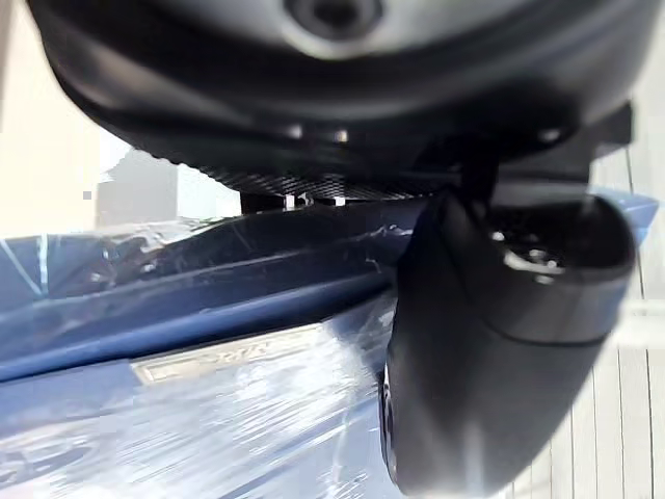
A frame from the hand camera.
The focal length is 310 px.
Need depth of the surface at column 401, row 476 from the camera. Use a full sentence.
The surface at column 401, row 476 sits 6.2 centimetres from the camera.
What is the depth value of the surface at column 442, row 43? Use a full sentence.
Seen from the camera, the surface at column 442, row 43 lies at a depth of 3.7 centimetres.
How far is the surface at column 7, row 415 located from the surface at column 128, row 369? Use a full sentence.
Taking depth into account, the surface at column 7, row 415 and the surface at column 128, row 369 are 2.0 centimetres apart.
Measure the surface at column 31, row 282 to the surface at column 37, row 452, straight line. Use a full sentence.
The straight-line distance between the surface at column 31, row 282 and the surface at column 37, row 452 is 3.2 centimetres.
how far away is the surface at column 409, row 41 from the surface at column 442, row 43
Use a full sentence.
Measured point to point, the surface at column 442, row 43 and the surface at column 409, row 41 are 0.4 centimetres apart.
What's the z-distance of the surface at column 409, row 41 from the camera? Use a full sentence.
From the viewpoint of this photo, the surface at column 409, row 41 is 3.7 centimetres away.
